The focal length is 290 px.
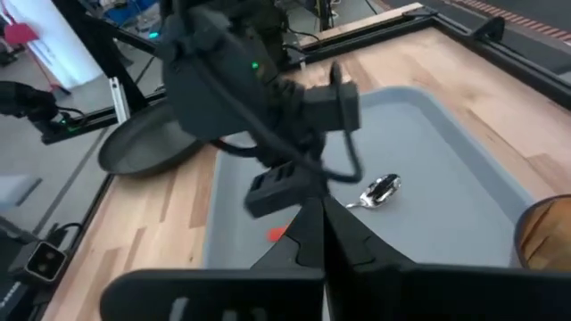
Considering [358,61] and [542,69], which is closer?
[542,69]

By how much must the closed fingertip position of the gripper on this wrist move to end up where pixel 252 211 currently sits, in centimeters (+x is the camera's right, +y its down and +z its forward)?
(-4.0, 1.9, 12.8)

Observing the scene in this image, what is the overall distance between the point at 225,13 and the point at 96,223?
0.43m

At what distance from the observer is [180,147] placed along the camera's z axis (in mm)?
560

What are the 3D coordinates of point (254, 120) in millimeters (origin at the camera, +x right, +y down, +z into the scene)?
(-22, -29, 190)

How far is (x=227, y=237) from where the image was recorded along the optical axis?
1.216ft

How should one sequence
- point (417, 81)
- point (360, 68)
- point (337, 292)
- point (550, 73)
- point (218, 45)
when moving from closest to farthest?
point (337, 292) < point (218, 45) < point (550, 73) < point (417, 81) < point (360, 68)

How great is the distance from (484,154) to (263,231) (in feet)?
0.91

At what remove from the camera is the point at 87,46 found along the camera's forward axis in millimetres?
603

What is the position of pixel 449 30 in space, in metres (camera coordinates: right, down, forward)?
(0.337, -0.282, 0.609)

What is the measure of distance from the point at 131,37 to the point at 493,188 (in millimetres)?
692

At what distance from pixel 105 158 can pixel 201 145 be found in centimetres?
20.0

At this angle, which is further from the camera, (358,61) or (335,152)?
(358,61)

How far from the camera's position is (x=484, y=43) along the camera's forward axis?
1.745ft

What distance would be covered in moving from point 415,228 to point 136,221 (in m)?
0.39

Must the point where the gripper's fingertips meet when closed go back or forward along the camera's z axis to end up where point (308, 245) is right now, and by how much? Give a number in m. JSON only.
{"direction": "back", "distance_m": 0.040}

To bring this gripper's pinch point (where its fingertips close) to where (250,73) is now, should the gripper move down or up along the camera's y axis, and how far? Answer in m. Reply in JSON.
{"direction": "up", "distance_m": 0.075}

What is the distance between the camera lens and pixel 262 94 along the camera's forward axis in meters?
0.19

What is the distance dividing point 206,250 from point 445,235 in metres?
0.26

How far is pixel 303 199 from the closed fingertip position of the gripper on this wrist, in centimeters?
11.5

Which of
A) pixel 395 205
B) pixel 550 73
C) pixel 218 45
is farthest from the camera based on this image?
pixel 550 73

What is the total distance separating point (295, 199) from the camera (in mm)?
225

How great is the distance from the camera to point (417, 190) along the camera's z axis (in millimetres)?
351

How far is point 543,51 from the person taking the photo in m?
2.02

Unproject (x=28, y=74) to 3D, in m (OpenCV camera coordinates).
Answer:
(-3.244, -1.127, 3.604)

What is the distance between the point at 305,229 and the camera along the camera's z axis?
78 mm
